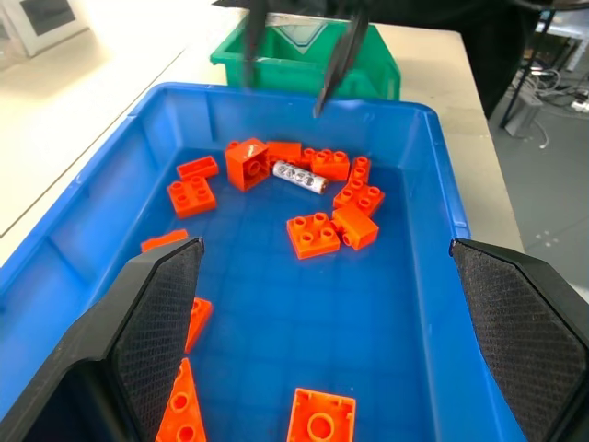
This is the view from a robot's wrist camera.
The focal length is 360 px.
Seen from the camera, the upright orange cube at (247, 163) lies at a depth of 28.2 cm.
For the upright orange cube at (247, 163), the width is 3.4 cm.
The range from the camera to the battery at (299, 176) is 28.6 cm.
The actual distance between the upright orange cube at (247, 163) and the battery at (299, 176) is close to 4.2 cm.
